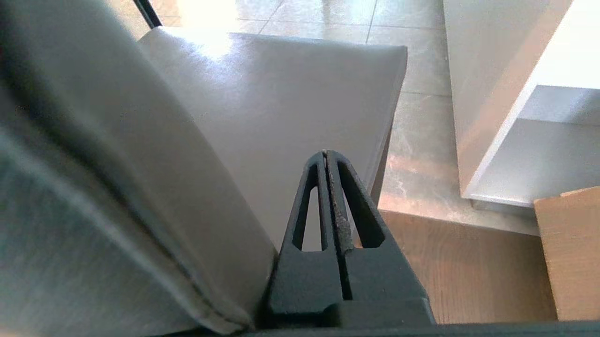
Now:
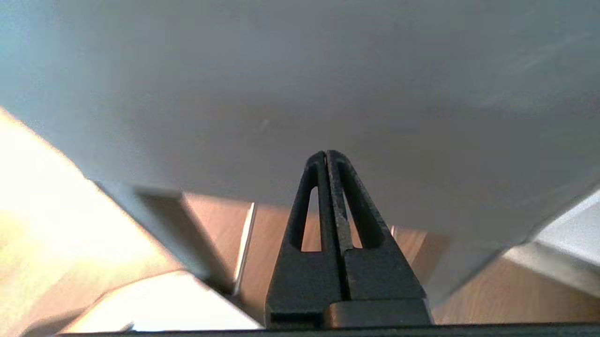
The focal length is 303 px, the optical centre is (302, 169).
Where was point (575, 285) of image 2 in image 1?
[507, 229]
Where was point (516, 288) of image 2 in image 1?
[467, 243]
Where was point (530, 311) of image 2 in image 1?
[481, 259]
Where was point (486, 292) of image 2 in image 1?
[445, 253]
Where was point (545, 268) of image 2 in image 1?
[483, 223]
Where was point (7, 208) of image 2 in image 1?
out of view
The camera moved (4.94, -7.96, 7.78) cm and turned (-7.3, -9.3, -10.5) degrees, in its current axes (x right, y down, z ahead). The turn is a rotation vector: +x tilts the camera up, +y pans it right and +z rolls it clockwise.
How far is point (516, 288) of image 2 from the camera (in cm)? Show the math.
In image 1: (467, 243)
Lens distortion: small
With the camera's turn undone = (467, 243) rotated by (7.3, 9.3, 10.5) degrees = (516, 244)
Disparity in y = 244 − 288 = -44 px
Pixels from centre = 244 − 169 = 75 px
Depth = (focal length × move down − pixels from centre × move ahead) / disparity = (303 × (-7.96) − 75 × 7.78) / (-44) = (-2411.88 − 583.5) / (-44) = -2995.38 / (-44) = 68.1 cm
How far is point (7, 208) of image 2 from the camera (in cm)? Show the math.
In image 1: out of view, so can't triangulate
Estimated depth ≈ 95.6 cm
